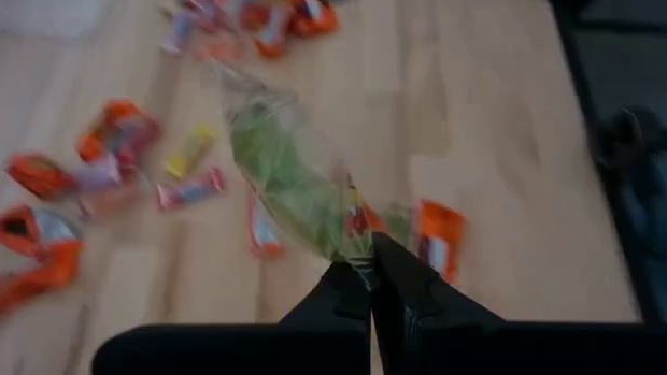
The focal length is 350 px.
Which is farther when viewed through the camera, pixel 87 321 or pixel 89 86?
pixel 89 86

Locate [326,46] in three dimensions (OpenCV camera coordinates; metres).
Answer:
(-0.008, -0.164, 0.405)

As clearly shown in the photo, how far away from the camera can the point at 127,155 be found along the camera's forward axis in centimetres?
32.9

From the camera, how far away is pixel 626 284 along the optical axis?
31.5cm

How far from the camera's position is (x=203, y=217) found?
0.323m

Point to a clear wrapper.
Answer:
[292,175]

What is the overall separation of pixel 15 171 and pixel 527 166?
492mm

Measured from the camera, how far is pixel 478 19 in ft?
1.417

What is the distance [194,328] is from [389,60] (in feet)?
1.337

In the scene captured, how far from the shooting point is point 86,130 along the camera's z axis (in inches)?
13.84

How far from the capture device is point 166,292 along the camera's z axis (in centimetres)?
29.7

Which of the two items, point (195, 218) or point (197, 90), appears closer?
point (195, 218)

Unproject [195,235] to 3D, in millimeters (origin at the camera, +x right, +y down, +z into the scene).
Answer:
(-126, 44, 316)

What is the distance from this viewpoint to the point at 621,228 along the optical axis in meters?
0.335

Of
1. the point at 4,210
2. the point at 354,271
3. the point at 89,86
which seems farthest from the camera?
the point at 89,86

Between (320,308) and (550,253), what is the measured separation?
33.5cm

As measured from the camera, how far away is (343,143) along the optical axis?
14.09 inches

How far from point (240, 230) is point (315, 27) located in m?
0.249
